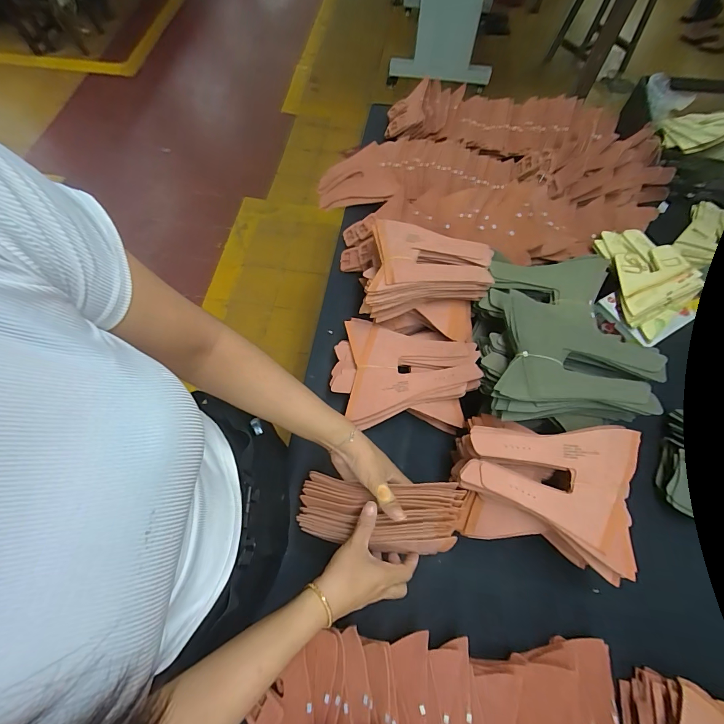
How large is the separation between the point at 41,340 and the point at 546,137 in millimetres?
1026

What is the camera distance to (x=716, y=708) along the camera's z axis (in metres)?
0.409

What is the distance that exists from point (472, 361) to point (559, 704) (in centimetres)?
42.7

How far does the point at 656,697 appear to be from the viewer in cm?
43.1

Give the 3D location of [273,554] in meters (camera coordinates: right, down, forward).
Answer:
(-0.101, 0.218, 0.409)

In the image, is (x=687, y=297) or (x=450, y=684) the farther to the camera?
(x=687, y=297)

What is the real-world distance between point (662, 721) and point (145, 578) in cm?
59.6

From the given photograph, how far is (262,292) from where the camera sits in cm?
163.0

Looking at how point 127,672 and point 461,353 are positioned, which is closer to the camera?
point 127,672

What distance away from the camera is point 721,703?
415 mm

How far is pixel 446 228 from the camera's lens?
65.3 cm

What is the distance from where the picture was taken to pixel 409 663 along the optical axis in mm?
437

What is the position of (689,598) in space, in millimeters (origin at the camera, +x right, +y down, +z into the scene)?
(463, 334, 509)

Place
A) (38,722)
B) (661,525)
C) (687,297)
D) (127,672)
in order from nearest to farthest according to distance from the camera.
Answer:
(38,722) < (127,672) < (661,525) < (687,297)

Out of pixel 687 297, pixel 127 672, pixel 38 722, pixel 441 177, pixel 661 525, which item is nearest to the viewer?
pixel 38 722

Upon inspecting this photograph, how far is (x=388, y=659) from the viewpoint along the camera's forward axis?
16.87 inches

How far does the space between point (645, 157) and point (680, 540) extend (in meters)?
0.684

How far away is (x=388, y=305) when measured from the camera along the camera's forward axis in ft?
1.849

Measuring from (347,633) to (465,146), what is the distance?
3.013 feet

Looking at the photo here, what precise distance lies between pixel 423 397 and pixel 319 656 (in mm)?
365

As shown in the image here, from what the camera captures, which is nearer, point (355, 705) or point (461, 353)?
point (355, 705)

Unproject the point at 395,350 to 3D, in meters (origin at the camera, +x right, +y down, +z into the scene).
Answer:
(0.055, -0.020, 0.589)

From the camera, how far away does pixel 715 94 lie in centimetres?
77.9
